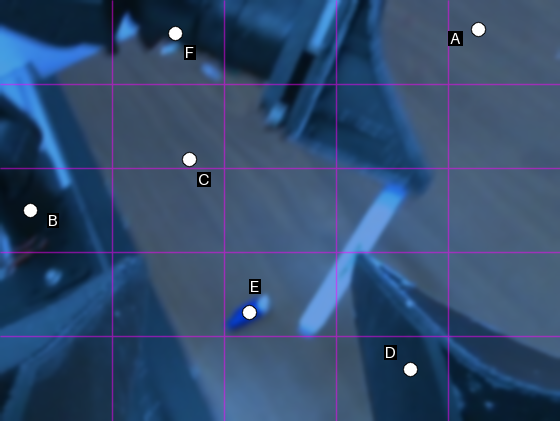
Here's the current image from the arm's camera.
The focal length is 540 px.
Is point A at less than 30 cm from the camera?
nope

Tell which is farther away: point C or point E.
Point C is more distant.

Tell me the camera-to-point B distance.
Close to 51.7 cm.

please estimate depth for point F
31.3 cm from the camera.

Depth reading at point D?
About 9.8 cm.

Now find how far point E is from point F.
23.9 cm

